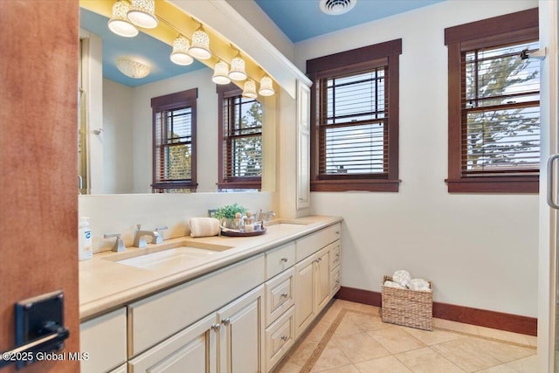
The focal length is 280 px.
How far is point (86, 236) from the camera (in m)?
1.17
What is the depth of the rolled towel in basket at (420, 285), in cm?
242.8
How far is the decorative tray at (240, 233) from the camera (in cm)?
182.2
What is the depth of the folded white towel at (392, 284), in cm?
246.5
